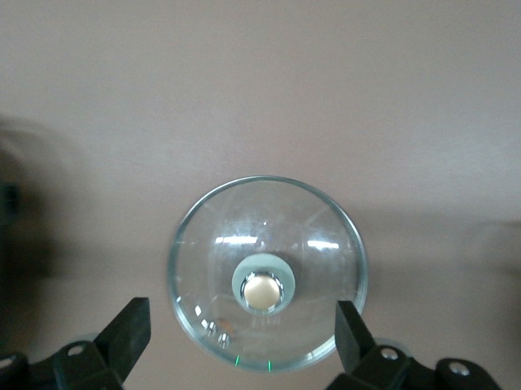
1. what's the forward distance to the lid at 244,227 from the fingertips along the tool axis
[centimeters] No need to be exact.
22cm
